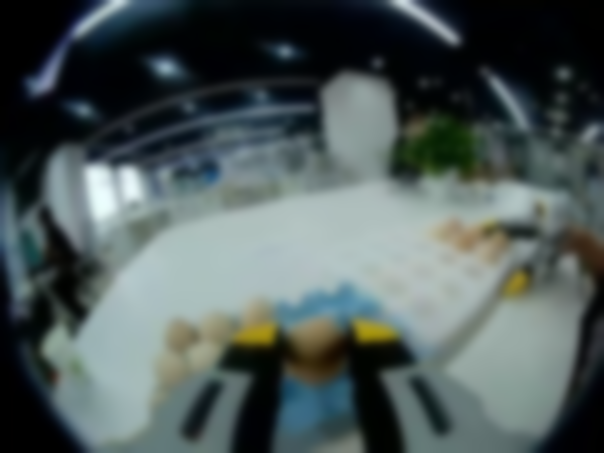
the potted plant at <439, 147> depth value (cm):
57
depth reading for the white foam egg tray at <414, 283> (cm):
21
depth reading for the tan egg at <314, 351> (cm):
9
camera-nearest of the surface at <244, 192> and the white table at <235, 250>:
white table at <235, 250>
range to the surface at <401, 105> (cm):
344
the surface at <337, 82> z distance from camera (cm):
291
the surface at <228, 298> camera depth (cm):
28
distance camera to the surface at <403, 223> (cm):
49
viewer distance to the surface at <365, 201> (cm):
77
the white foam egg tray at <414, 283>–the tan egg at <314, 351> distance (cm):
17
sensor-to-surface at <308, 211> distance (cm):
73
